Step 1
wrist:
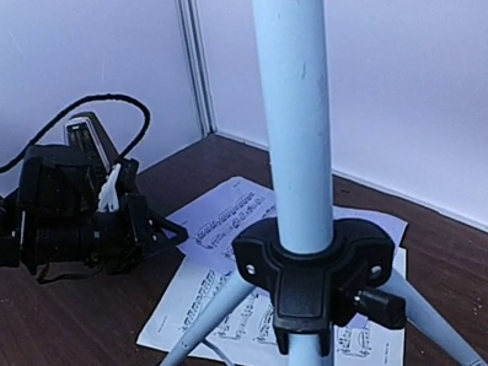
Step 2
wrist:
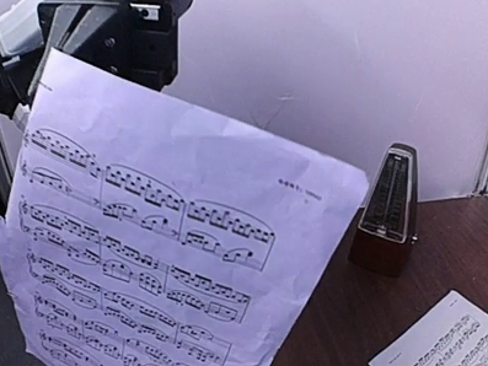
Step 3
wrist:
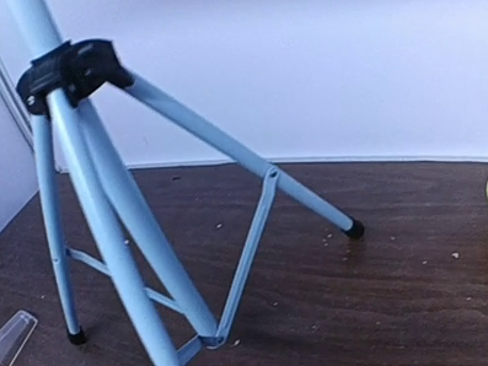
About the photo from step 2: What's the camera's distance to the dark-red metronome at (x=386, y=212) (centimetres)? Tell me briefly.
About 61.2 centimeters from the camera.
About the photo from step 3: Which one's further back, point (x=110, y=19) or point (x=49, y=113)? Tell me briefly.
Point (x=110, y=19) is farther.
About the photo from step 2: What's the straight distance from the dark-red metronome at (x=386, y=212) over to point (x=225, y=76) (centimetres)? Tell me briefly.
approx 34.8 centimeters
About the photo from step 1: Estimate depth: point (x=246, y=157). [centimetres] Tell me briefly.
79.6 centimeters or so.
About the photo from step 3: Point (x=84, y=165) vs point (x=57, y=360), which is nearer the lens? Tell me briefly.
Point (x=84, y=165) is closest.
